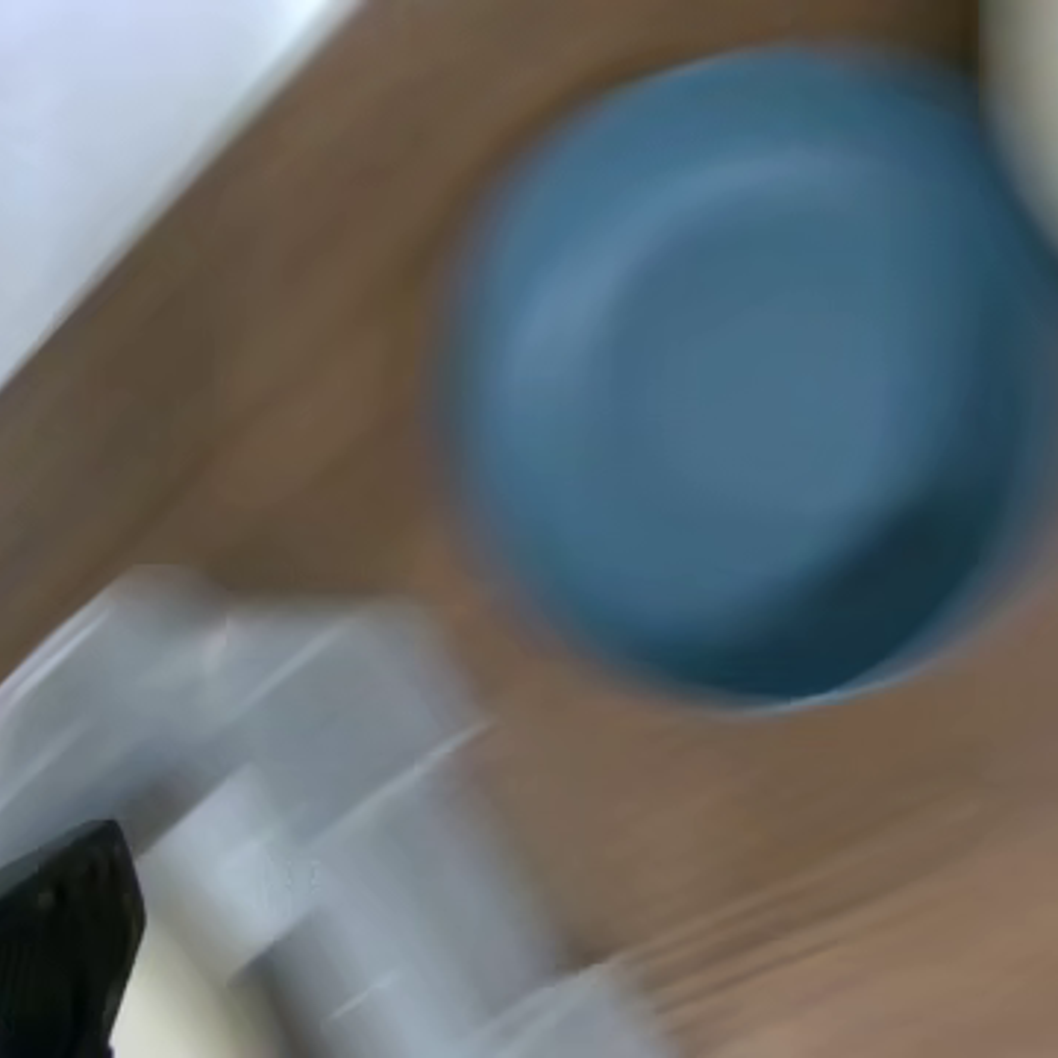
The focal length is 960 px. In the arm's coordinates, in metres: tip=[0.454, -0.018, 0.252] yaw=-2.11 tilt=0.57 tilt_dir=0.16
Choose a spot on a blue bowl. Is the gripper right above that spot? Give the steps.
Blue bowl: pixel (774, 318)
Spot straight below the gripper: (880, 628)
Offset right in the picture ≈ -0.037 m
Offset up in the picture ≈ 0.108 m
Picture right, in the arm's axes = (cos(yaw), sin(yaw)) = (cos(-2.11), sin(-2.11)) = (-0.513, -0.858)
Picture up, in the arm's axes = (-sin(yaw), cos(yaw)) = (0.858, -0.513)
Move = offset right × picture right + offset up × picture up = -0.037 × (-0.513, -0.858) + 0.108 × (0.858, -0.513) = (0.112, -0.024) m
Target = tip + move = (0.454, -0.018) + (0.112, -0.024) = (0.566, -0.042) m
Length of the move = √(0.112² + (-0.024)²) = 0.115 m
Lined up (within 0.02 m)? 0.115 ≥ 0.02, so no
